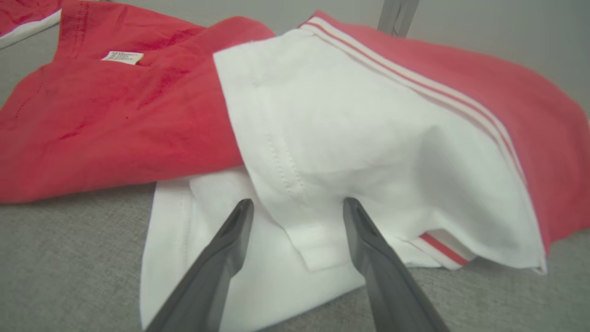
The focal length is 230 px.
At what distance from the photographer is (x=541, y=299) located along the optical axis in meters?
0.091

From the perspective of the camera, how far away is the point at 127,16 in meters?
0.189

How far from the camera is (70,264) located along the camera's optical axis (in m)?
0.102

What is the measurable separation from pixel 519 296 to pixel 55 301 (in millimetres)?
203

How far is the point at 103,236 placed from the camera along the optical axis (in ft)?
0.355

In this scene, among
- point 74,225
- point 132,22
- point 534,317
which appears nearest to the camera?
point 534,317

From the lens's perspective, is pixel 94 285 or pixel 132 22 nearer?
pixel 94 285

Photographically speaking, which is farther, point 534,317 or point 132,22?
point 132,22

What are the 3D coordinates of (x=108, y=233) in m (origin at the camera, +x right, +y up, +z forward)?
(-0.092, -0.024, 0.109)

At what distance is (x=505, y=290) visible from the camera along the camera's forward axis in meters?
0.094

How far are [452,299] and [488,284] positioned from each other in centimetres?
1.9

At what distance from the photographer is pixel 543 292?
0.093 meters

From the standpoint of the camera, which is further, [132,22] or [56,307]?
[132,22]

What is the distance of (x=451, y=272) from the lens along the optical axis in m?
0.098

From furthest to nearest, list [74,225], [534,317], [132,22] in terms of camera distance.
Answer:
[132,22]
[74,225]
[534,317]

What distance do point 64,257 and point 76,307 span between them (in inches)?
1.05

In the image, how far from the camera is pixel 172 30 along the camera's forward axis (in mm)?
178

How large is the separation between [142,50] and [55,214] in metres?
0.132

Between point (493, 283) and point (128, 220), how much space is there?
6.80 inches

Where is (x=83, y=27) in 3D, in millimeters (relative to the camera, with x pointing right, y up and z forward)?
(-172, 127, 174)

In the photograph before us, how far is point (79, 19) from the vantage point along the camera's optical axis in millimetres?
171

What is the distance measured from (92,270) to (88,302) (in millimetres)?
14

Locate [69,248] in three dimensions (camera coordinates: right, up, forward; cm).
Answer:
(-10.9, -3.1, 10.6)
